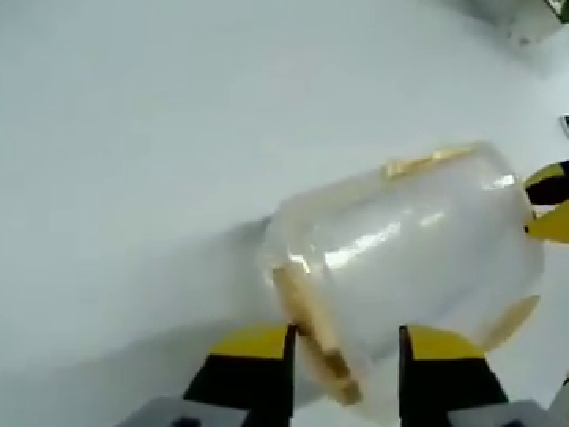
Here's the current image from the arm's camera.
<question>How far is the white table seen at 85,96 from where the picture was taken?</question>
<answer>181 mm or so.</answer>
<question>How far is the spot at pixel 451,33 from where the picture was taken?</question>
<answer>345 mm or so.</answer>
<question>How far is the spot at pixel 197,282 from where the picture was taken?</question>
<answer>179 mm or so.</answer>
<question>How far is the spot at pixel 240,174 from where the picture was taken?</question>
<answer>204 mm or so.</answer>
<question>How far is the spot at pixel 413,55 from where the picture was taken?</question>
<answer>299 mm or so.</answer>
<question>How far is the spot at pixel 506,144 from where the picture was taken?</question>
<answer>316 mm or so.</answer>
<question>Work out whether the spot at pixel 519,59 or the spot at pixel 472,180 is the more distant one.</question>
<answer>The spot at pixel 519,59 is further away.</answer>
<question>dist the spot at pixel 506,144 to the white table seen at 85,96?</question>
<answer>Roughly 412 mm in a straight line.</answer>
